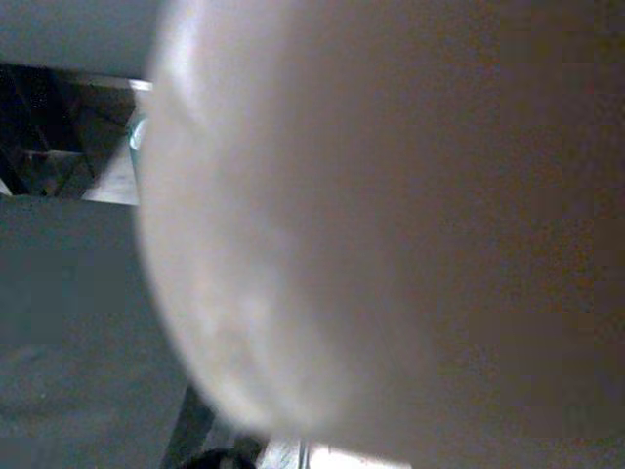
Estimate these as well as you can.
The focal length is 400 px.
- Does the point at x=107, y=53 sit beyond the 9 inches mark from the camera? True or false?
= true
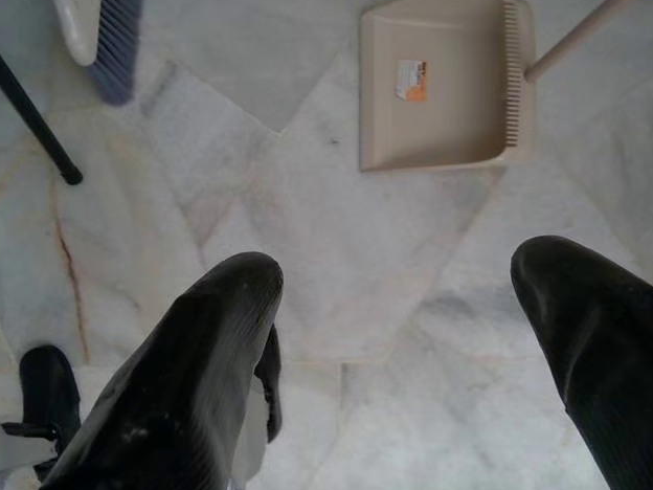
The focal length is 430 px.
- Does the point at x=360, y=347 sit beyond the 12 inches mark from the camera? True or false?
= true
